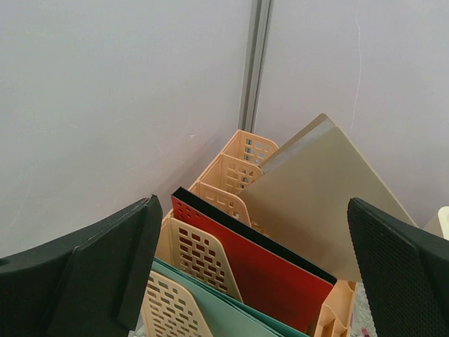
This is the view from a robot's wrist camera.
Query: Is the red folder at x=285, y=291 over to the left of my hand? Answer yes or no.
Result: No
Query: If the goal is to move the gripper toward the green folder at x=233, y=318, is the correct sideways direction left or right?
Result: Left
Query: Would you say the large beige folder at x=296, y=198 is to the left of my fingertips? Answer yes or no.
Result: No
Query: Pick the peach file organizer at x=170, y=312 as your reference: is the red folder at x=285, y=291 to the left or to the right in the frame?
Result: Right
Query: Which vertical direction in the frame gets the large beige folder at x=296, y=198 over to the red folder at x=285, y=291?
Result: Down
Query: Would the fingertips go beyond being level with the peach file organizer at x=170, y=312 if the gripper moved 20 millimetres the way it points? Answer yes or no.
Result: No
